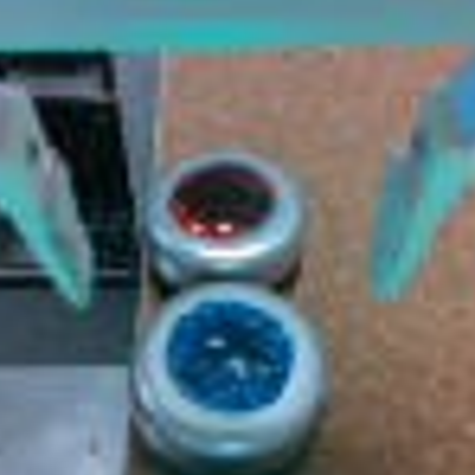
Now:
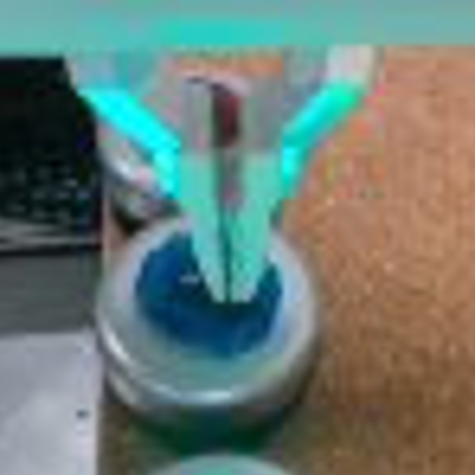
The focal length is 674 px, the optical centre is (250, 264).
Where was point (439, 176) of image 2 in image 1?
[443, 259]
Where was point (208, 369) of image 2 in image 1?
[226, 422]
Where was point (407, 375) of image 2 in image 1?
[402, 440]
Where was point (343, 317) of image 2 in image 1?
[347, 383]
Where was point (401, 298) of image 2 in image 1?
[401, 368]
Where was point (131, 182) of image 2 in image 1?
[168, 251]
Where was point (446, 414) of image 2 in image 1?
out of view
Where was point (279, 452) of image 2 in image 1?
out of view
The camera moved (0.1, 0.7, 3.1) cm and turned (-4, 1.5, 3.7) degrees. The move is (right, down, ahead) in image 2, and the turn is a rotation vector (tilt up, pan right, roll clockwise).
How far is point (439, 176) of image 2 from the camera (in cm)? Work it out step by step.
In image 1: (443, 259)
Lens distortion: small
Without the rotation = (443, 259) rotated by (4, -1.5, -3.7) degrees = (422, 200)
Shift in y = 200 − 176 = 24 px
Pixels from centre = 200 − 264 = -64 px
Depth = (focal length × move down − pixels from centre × move ahead) / shift = (674 × 0.7 − (-64) × 3.1) / 24 = (471.8 − (-198.4)) / 24 = 670.2 / 24 = 27.9 cm
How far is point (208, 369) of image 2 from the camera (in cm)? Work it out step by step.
In image 1: (226, 422)
Lens distortion: small
Without the rotation = (226, 422) rotated by (4, -1.5, -3.7) degrees = (217, 375)
Shift in x = 217 − 208 = 9 px, too small to triangulate
Estimated depth ≈ 18.5 cm
